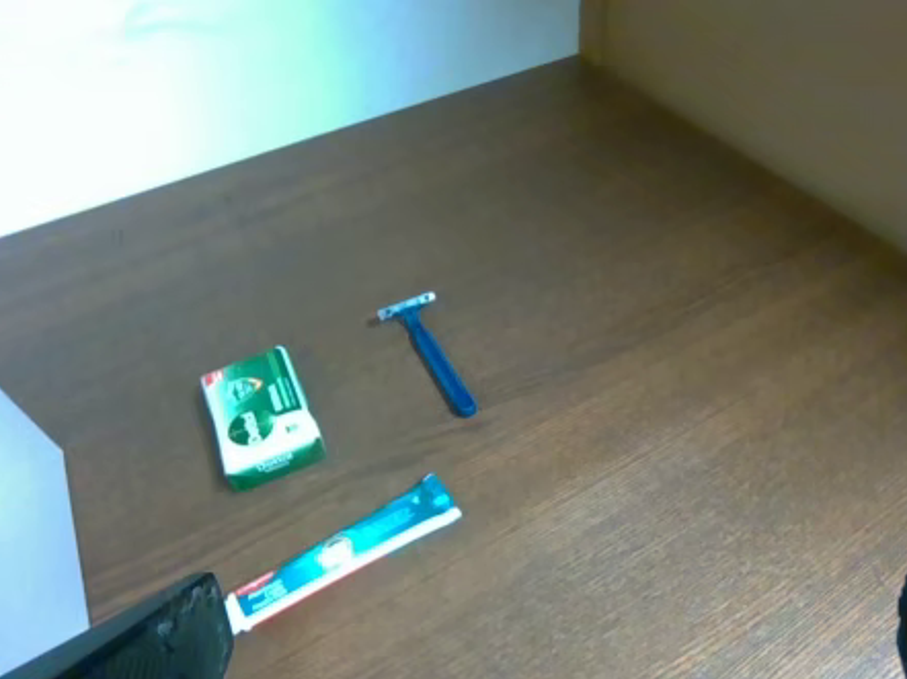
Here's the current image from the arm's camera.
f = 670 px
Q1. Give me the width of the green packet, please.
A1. 5.6cm

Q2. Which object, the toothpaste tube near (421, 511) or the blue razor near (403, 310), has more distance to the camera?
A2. the blue razor

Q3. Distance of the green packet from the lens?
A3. 40.2cm

